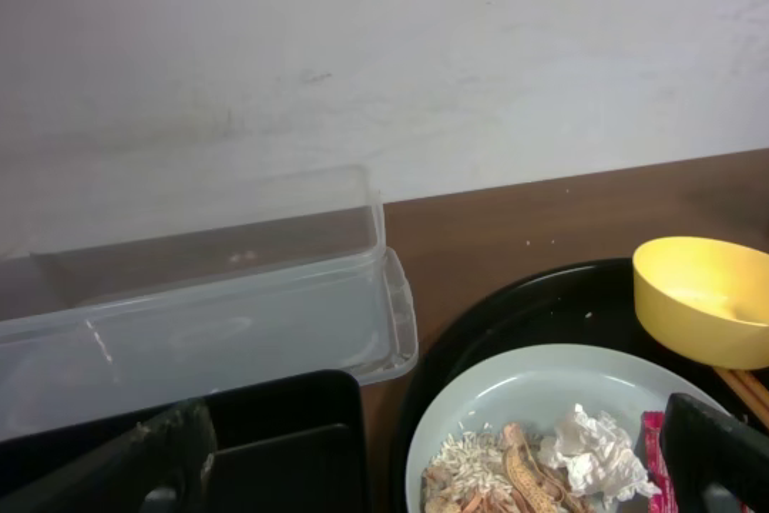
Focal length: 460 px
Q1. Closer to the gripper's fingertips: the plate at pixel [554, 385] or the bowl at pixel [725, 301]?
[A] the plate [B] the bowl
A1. [A]

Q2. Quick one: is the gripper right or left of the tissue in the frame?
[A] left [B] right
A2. [A]

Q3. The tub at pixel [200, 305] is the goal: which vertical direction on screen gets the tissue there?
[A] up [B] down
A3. [A]

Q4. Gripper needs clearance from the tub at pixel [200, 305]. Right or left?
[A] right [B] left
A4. [A]

